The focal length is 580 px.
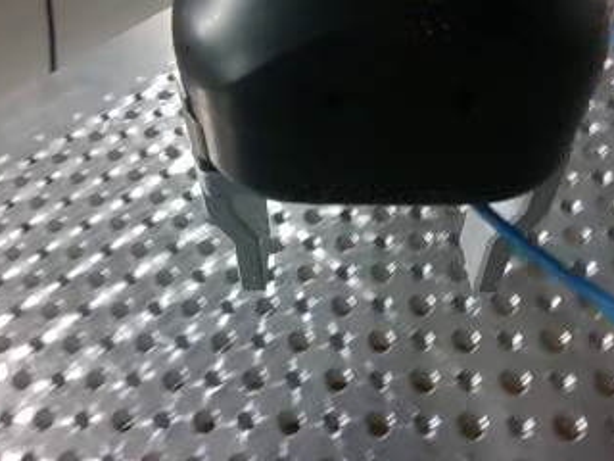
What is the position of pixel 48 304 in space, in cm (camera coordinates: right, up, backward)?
(-10.2, -2.9, -23.4)

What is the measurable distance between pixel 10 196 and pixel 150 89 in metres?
0.088

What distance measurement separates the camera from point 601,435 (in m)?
0.170

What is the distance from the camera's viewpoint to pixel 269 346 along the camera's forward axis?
206mm

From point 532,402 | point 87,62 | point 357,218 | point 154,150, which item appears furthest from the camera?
point 87,62

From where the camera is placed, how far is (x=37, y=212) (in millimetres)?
268

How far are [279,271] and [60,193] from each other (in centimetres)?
11.8

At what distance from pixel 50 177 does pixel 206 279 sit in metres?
0.108

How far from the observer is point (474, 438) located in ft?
0.574

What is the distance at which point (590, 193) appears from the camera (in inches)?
8.86

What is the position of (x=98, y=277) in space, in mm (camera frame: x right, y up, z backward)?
(-84, -19, -239)

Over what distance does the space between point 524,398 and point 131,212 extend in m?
0.176

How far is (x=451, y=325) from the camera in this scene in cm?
20.0

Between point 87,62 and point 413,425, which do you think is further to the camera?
point 87,62

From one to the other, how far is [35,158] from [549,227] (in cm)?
24.1

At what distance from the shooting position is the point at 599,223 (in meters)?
0.216

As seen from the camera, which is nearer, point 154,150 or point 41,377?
point 41,377

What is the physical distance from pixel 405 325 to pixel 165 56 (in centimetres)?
21.5

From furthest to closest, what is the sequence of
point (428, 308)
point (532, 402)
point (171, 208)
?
1. point (171, 208)
2. point (428, 308)
3. point (532, 402)

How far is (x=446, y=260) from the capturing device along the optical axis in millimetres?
217

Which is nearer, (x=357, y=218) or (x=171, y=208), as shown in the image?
(x=357, y=218)

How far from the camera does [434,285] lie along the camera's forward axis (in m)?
0.211

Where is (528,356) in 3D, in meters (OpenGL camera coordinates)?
(0.073, -0.041, -0.189)
